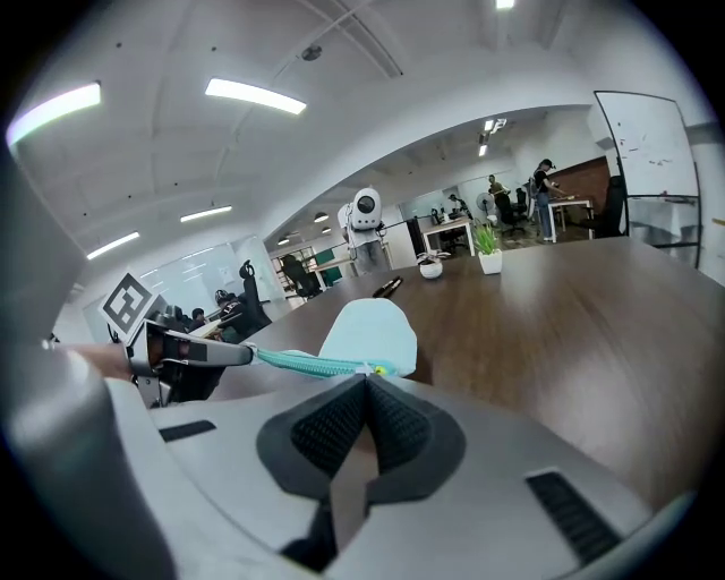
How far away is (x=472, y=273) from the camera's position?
0.39 metres

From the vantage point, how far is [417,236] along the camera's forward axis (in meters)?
2.68

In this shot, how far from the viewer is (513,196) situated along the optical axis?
3207 millimetres

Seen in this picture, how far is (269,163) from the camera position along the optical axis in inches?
126.30

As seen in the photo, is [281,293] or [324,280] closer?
[324,280]

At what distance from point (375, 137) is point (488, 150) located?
3.21 m

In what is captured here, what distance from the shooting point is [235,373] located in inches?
12.44

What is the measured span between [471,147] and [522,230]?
2.47m

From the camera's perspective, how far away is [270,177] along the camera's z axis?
3461mm

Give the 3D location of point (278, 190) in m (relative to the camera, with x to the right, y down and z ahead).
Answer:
(-2.184, -2.456, 3.555)

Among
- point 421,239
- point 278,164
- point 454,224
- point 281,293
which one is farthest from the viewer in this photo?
point 281,293

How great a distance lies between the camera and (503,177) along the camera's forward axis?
10.296 ft

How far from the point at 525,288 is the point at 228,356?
1.520 ft

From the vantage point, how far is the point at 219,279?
365.7 cm

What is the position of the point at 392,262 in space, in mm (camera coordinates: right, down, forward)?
(442, -514, 2982)

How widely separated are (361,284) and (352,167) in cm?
288.0

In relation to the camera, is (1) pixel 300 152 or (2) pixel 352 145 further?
(1) pixel 300 152

